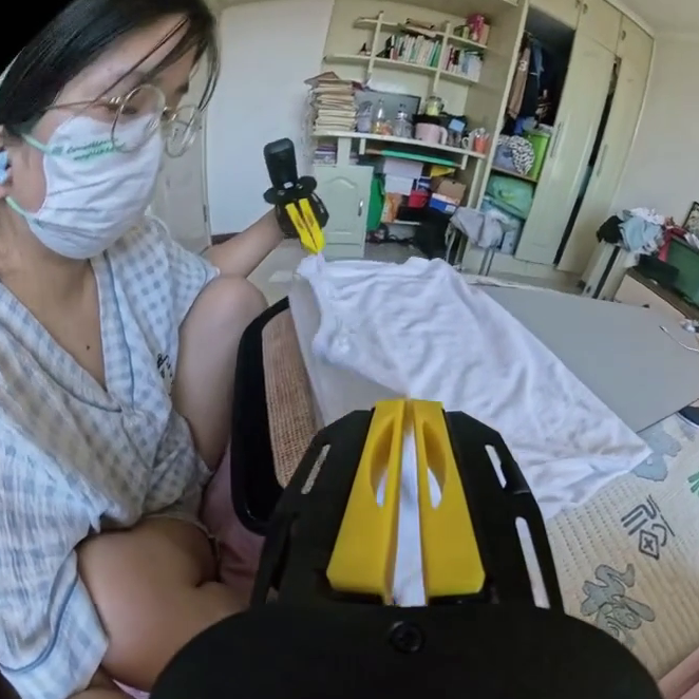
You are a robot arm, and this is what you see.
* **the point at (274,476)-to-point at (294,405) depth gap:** 6.8 cm.
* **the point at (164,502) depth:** 36.7 cm.
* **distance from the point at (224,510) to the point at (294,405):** 30.7 cm.
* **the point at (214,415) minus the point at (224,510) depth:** 8.2 cm.
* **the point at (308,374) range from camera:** 32.8 cm.
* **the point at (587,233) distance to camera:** 188.2 cm.
